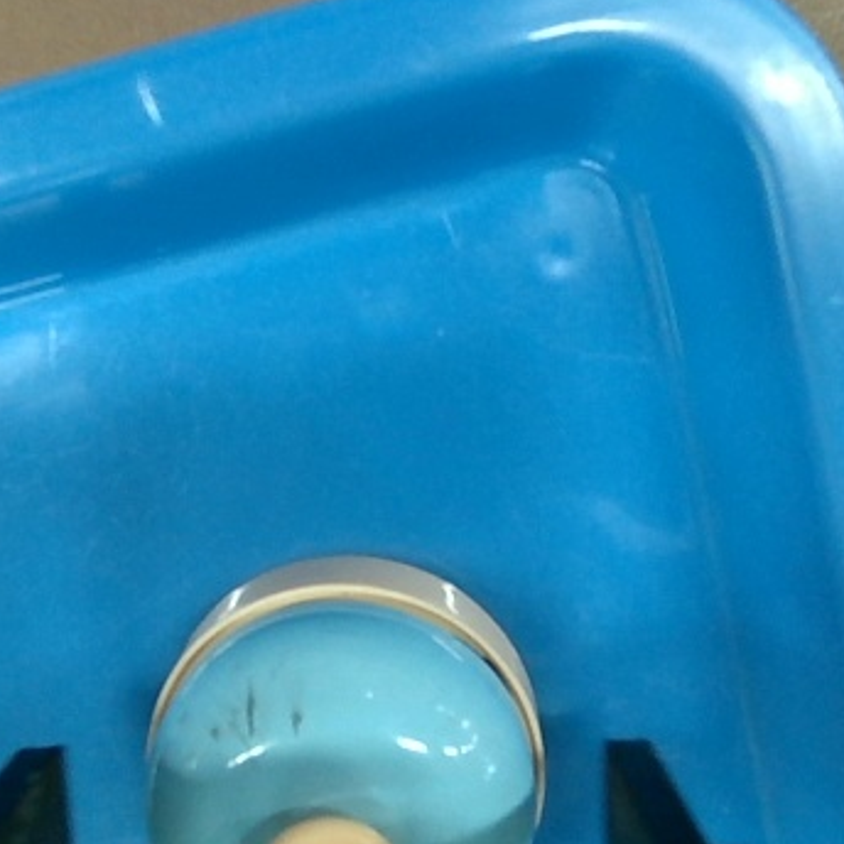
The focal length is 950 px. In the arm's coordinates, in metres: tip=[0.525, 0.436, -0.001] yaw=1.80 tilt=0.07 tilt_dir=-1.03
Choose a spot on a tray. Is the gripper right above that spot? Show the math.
Tray: pixel (477, 268)
Going straight down, the gripper lands at: (335, 764)
Error right in the image ≈ 0.025 m
Error up in the image ≈ 0.084 m
Image right, in the arm's axes = (cos(yaw), sin(yaw)) = (cos(1.80), sin(1.80)) = (-0.227, 0.974)
Image up, in the arm's axes = (-sin(yaw), cos(yaw)) = (-0.974, -0.227)
Move = error right × image right + error up × image up = 0.025 × (-0.227, 0.974) + 0.084 × (-0.974, -0.227) = (-0.087, 0.005) m
Goal = tip + move = (0.525, 0.436) + (-0.087, 0.005) = (0.438, 0.441) m
Distance to move = √((-0.087)² + 0.005²) = 0.087 m
Lined up (within 0.02 m)? 0.087 ≥ 0.02, so no
